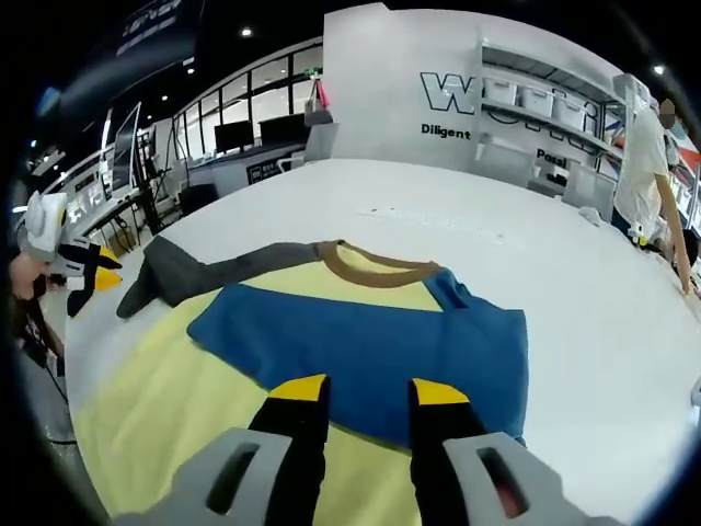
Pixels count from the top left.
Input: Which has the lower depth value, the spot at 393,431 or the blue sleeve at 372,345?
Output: The spot at 393,431
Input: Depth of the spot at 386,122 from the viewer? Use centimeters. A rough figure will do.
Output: Approx. 216cm
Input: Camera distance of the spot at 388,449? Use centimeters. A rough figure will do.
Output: Approx. 11cm
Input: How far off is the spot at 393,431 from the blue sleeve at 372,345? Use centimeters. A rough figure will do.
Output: Approx. 7cm
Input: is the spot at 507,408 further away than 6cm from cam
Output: Yep
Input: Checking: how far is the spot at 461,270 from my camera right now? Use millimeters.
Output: Approx. 263mm
